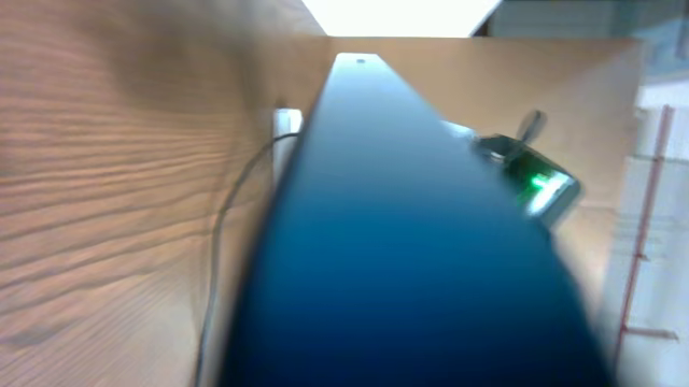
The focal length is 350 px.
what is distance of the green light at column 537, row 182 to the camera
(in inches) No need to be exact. 11
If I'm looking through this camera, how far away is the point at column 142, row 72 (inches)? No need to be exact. 10
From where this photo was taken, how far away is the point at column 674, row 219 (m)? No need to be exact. 2.68
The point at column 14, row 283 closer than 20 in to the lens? yes
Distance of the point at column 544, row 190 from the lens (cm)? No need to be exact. 27
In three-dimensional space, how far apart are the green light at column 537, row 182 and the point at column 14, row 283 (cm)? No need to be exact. 34
